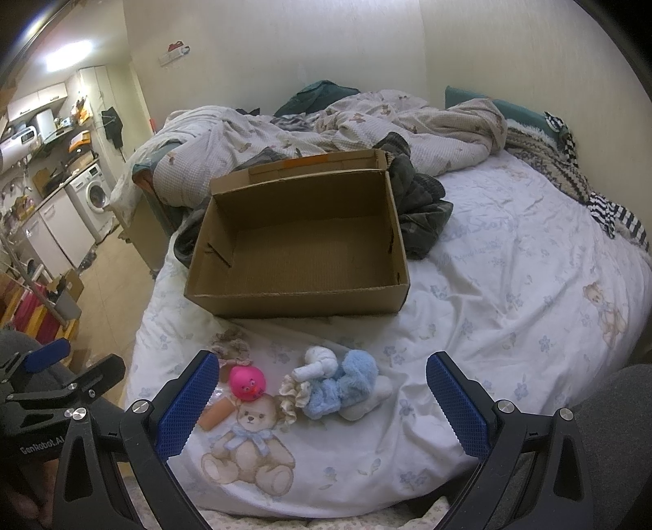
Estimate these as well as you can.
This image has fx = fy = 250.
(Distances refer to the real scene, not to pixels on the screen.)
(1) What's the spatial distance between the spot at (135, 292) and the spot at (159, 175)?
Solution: The spot at (159, 175) lies at a distance from the spot at (135, 292) of about 105.4 centimeters.
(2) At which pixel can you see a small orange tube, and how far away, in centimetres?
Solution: (214, 413), 25.9 centimeters
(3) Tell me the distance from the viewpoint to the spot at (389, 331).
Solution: The z-distance from the camera to the spot at (389, 331) is 32.0 centimeters.
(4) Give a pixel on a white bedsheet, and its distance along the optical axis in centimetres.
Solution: (509, 285), 31.9 centimeters
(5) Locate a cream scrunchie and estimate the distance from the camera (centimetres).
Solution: (291, 398), 23.8 centimeters
